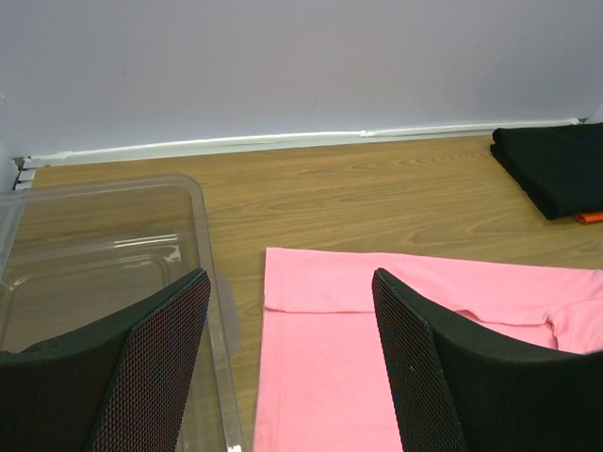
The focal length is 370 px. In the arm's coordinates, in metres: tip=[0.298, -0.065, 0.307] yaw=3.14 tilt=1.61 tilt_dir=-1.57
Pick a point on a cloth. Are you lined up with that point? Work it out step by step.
Cloth: at (323, 395)
Where the gripper would land if it went straight down: (273, 440)
Error right in the image: about 0.053 m
Error up in the image: about 0.045 m
Image right, in the arm's axes = (cos(yaw), sin(yaw)) = (cos(3.14), sin(3.14)) = (-1.000, 0.002)
Image up, in the arm's axes = (-sin(yaw), cos(yaw)) = (-0.002, -1.000)
Move = error right * image right + error up * image up = 0.053 * (-1.000, 0.002) + 0.045 * (-0.002, -1.000) = (-0.053, -0.045) m
New position = tip + move = (0.298, -0.065) + (-0.053, -0.045) = (0.245, -0.110) m
Distance to move = sqrt((-0.053)^2 + (-0.045)^2) = 0.070 m
Lined up (within 0.02 m)? 0.070 >= 0.02, so no
